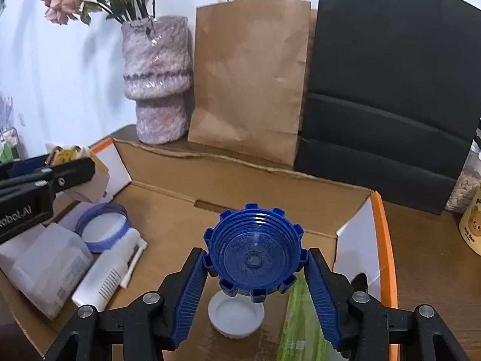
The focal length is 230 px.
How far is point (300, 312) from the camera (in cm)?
14.6
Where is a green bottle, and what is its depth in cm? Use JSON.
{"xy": [299, 337], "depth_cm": 12.8}
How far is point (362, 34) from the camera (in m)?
0.214
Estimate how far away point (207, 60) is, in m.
0.351
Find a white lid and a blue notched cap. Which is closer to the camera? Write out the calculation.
White lid: pixel (236, 316), depth: about 15.3 cm
Blue notched cap: pixel (254, 251), depth: about 12.1 cm
Depths: 12.1 < 15.3
Closer: blue notched cap
